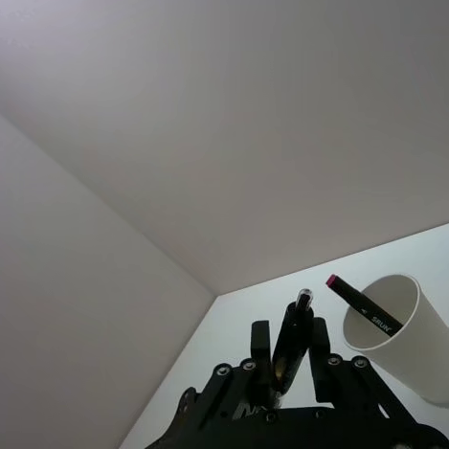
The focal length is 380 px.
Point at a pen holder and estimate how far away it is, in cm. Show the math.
Location: (422, 355)
Edges: (391, 373), (434, 310)
Size in pixels = √((434 - 391)² + (373 - 310)²) = 76 px
Actual size ≈ 6.9 cm
Distance from the camera = focal length · actual size / size in pixels = 380 · 6.9 / 76 = 34.5 cm
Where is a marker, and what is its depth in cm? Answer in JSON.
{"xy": [387, 324], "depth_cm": 37.0}
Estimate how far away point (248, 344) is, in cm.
73.6
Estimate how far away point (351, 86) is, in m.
0.473
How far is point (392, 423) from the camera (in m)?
0.104
